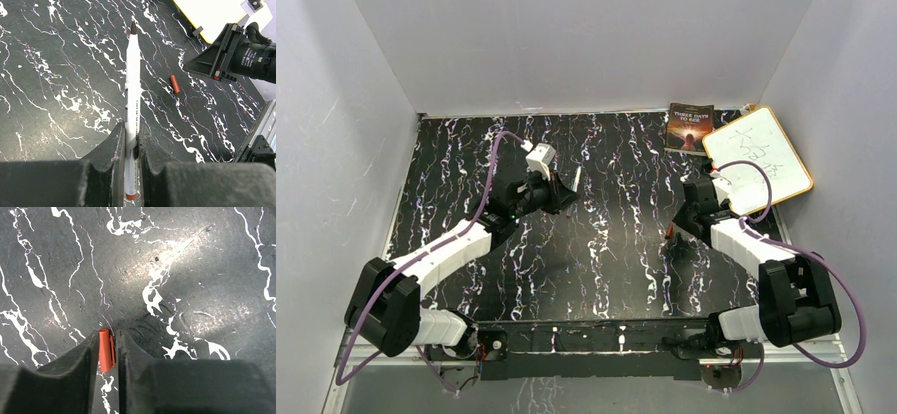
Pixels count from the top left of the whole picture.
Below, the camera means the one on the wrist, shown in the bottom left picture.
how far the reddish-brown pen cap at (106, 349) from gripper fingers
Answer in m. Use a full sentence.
The straight-line distance between the gripper tips and the reddish-brown pen cap at (106, 349) is 0.037 m.
